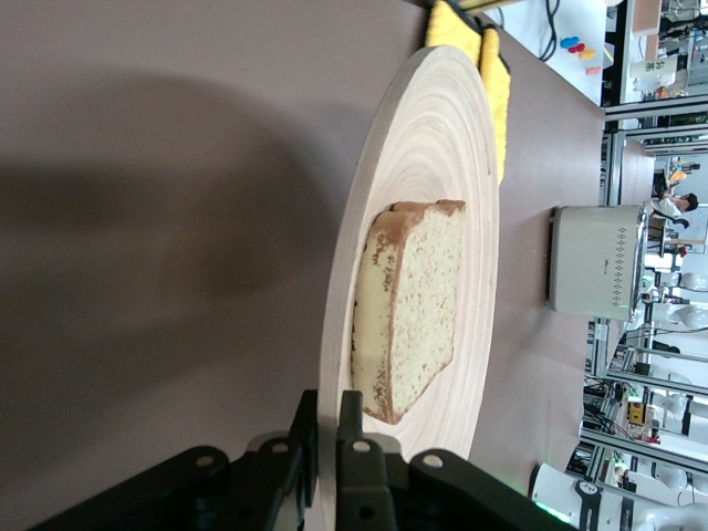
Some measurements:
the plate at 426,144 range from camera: 0.244 m
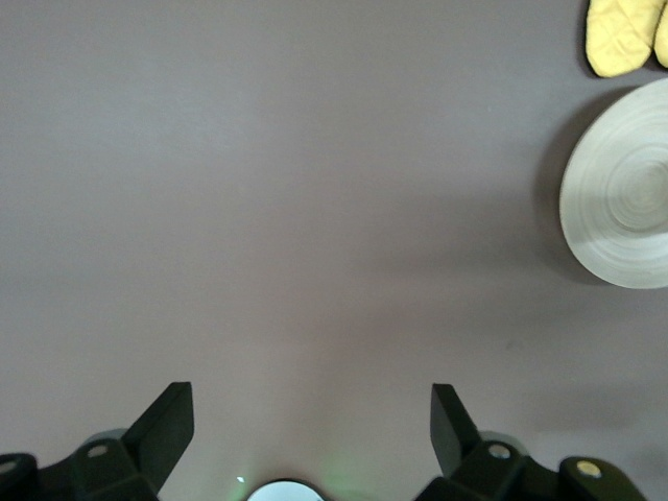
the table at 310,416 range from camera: 0.681 m
